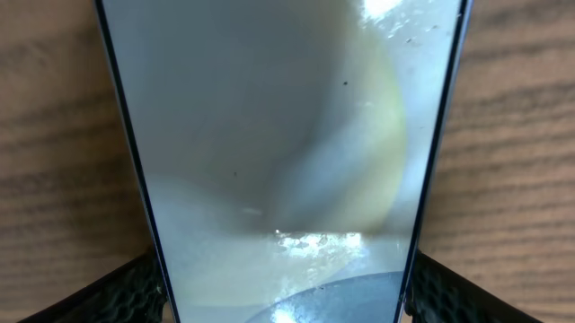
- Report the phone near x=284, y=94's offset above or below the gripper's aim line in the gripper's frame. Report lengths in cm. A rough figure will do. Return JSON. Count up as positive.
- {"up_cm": 6}
